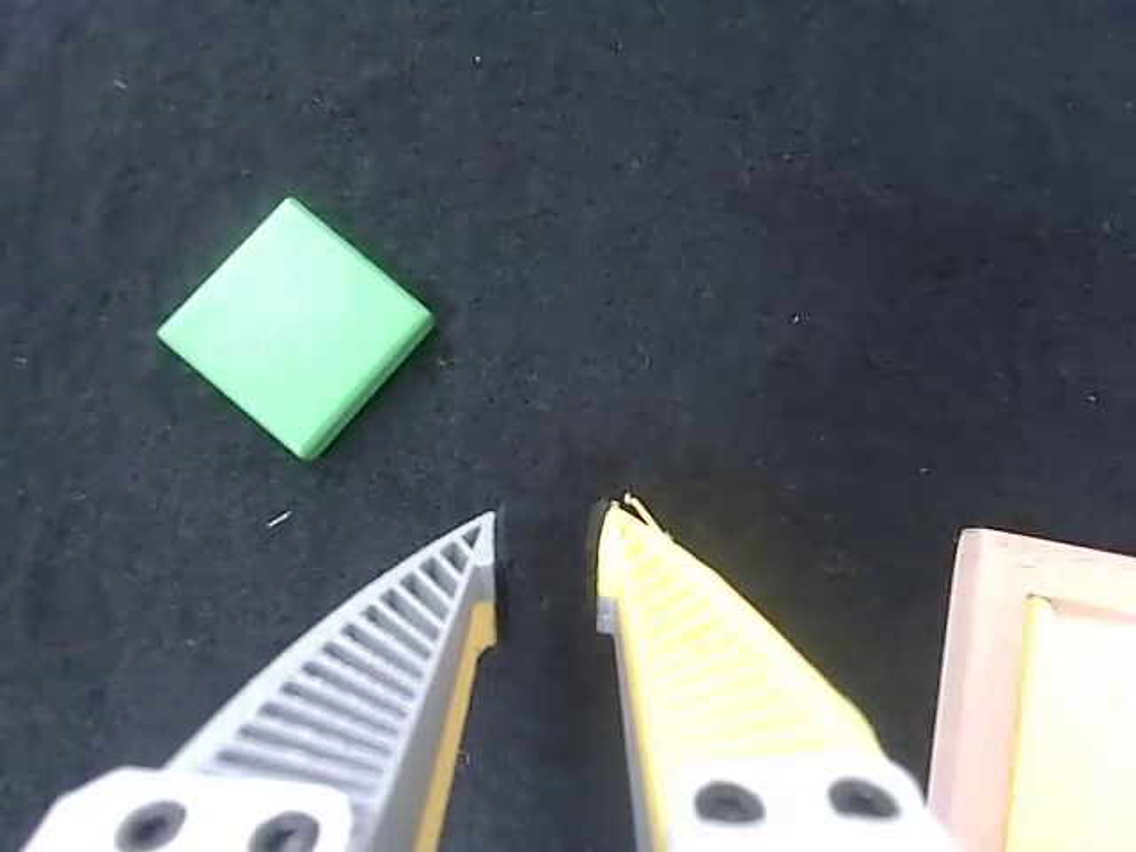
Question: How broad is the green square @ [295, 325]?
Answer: From the image, the width of the green square @ [295, 325] is estimated at 1.4 inches.

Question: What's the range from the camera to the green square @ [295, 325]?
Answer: From the viewpoint of this photo, the green square @ [295, 325] is 5.5 inches away.

